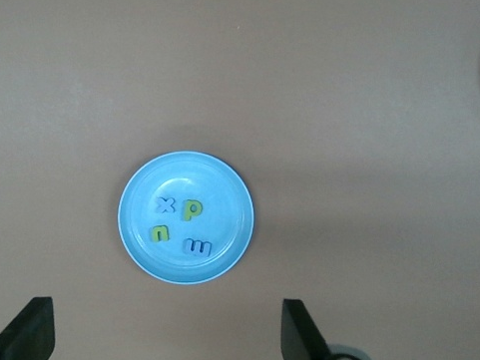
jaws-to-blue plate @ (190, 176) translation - 7 millimeters to the right, 23 millimeters up, 425 millimeters forward
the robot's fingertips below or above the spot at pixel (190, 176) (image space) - below
